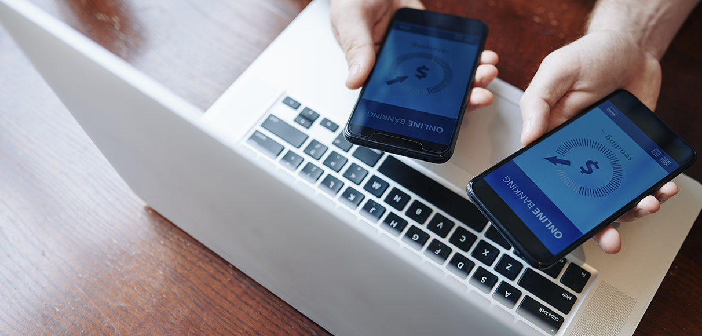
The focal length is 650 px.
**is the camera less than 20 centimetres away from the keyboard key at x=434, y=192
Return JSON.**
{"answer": false}

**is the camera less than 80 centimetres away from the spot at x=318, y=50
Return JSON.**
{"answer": true}

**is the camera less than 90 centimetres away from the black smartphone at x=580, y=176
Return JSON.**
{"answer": true}

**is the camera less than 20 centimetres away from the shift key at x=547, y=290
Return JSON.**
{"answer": false}

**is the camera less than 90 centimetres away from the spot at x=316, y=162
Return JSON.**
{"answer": true}

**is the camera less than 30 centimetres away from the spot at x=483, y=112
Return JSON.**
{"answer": false}

